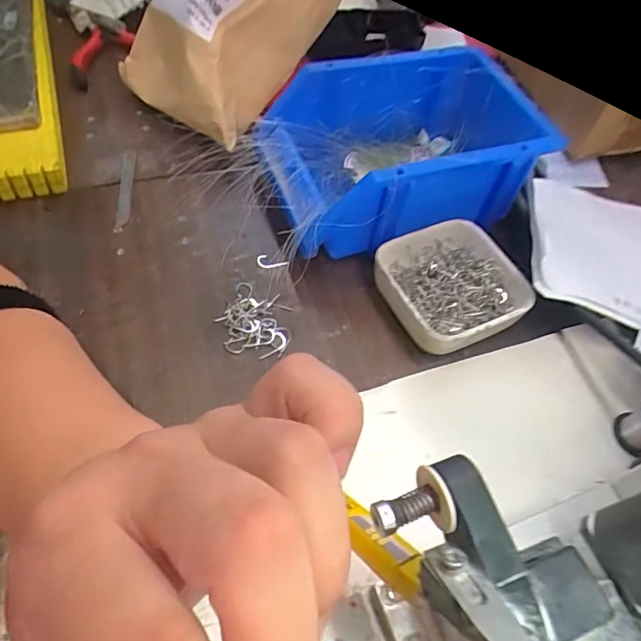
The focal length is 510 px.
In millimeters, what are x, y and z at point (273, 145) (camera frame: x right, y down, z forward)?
(-32, -121, 356)

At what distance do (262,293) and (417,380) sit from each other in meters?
0.113

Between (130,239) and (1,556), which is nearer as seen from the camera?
(1,556)

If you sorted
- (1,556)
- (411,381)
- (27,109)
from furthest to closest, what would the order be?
(27,109), (411,381), (1,556)

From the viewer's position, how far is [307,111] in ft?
1.247

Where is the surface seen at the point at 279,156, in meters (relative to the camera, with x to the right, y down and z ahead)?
(-0.028, -0.113, 0.351)

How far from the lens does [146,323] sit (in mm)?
319

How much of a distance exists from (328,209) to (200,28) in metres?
0.189

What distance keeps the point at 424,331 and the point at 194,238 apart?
0.172 m

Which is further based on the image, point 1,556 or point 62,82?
point 62,82

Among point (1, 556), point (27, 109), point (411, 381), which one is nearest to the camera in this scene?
point (1, 556)

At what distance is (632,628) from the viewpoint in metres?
0.203

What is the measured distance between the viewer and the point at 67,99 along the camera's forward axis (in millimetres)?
438

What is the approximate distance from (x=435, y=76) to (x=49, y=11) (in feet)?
1.320

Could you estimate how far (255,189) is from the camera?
13.48 inches

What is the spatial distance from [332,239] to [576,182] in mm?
238

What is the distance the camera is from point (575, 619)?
13.8cm

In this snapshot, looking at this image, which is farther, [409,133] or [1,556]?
[409,133]

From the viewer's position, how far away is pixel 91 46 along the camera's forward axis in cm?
48.4

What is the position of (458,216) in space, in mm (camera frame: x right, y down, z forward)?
(95, -72, 353)

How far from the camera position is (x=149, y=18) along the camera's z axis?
378mm

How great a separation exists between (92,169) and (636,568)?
0.423 metres

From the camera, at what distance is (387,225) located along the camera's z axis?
1.087 ft
